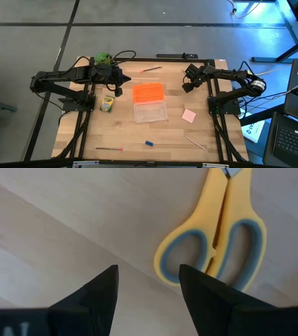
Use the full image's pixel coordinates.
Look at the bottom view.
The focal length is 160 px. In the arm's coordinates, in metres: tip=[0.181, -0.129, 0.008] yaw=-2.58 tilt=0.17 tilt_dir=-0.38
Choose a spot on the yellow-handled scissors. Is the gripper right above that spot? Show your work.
Yellow-handled scissors: at (222, 237)
Going straight down, the gripper lands at: (151, 263)
Error right in the picture ≈ 0.049 m
Error up in the picture ≈ 0.022 m
Picture right, in the arm's axes = (cos(yaw), sin(yaw)) = (cos(-2.58), sin(-2.58)) = (-0.846, -0.533)
Picture up, in the arm's axes = (-sin(yaw), cos(yaw)) = (0.533, -0.846)
Move = error right · picture right + error up · picture up = 0.049 · (-0.846, -0.533) + 0.022 · (0.533, -0.846) = (-0.030, -0.045) m
New position = tip + move = (0.181, -0.129) + (-0.030, -0.045) = (0.151, -0.174) m
Length of the move = √((-0.030)² + (-0.045)²) = 0.054 m
Lined up (within 0.02 m)? 0.054 ≥ 0.02, so no
